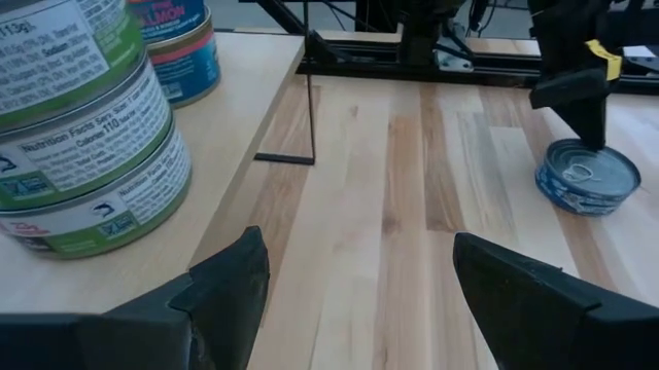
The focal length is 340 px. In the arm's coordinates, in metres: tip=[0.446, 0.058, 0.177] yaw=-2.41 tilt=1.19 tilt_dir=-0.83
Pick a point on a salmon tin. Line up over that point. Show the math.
Salmon tin: pixel (175, 41)
Going straight down, the gripper lands: below the image
Offset right in the image ≈ -0.104 m
Offset up in the image ≈ 0.132 m
Image right, in the arm's axes = (cos(yaw), sin(yaw)) = (cos(-2.41), sin(-2.41)) = (-0.744, -0.668)
Image up, in the arm's axes = (-sin(yaw), cos(yaw)) = (0.668, -0.744)
Move = offset right × image right + offset up × image up = -0.104 × (-0.744, -0.668) + 0.132 × (0.668, -0.744) = (0.166, -0.029) m
Goal = tip + move = (0.446, 0.058) + (0.166, -0.029) = (0.612, 0.029) m
Distance to move = √(0.166² + (-0.029)²) = 0.169 m
Already lined up (within 0.02 m)? 0.169 ≥ 0.02, so no
